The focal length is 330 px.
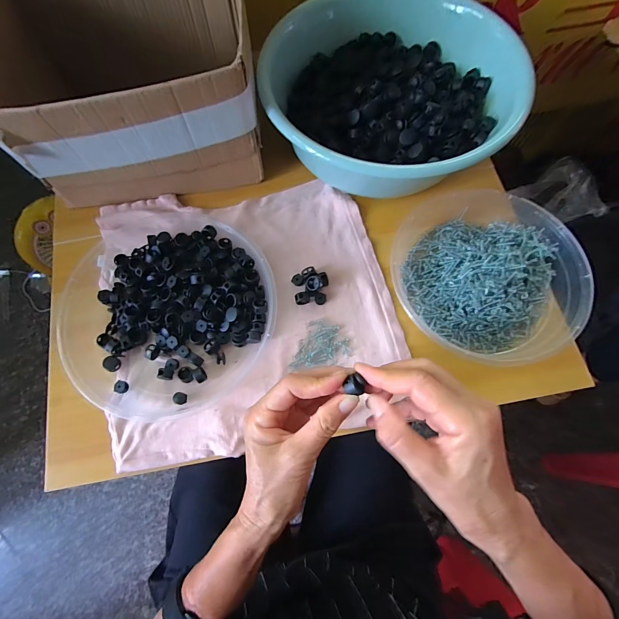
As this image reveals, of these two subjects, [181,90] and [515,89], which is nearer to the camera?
[181,90]

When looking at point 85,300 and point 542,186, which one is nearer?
point 85,300

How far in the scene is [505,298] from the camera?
0.367 m

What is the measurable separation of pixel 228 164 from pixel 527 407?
0.863 metres

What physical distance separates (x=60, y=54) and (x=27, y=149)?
19.3 centimetres

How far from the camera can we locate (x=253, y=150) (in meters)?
0.390

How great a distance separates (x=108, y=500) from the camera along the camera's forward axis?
0.744 meters

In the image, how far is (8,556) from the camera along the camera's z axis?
0.676m

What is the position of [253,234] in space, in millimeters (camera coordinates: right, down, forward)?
(-72, -92, 408)

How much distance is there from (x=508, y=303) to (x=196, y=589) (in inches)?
15.65

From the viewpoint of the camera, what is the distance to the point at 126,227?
1.293 ft

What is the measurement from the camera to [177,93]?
0.303m

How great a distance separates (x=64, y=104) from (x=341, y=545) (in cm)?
60.1

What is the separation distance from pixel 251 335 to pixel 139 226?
204mm

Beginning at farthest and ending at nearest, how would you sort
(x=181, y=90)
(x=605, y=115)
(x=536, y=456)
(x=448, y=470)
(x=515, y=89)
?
(x=605, y=115) → (x=536, y=456) → (x=515, y=89) → (x=181, y=90) → (x=448, y=470)

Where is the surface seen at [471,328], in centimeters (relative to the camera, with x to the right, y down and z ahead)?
(17.5, 2.3, 36.9)

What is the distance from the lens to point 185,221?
1.340 ft

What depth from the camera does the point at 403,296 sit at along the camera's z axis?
0.356m

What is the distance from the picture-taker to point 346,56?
451 mm

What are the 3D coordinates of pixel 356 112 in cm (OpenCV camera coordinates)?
(5.2, -22.9, 40.0)

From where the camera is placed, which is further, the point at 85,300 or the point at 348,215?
the point at 348,215

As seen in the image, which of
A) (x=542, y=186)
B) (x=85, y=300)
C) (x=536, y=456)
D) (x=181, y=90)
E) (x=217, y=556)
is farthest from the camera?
(x=536, y=456)

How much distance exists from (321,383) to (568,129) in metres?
1.180
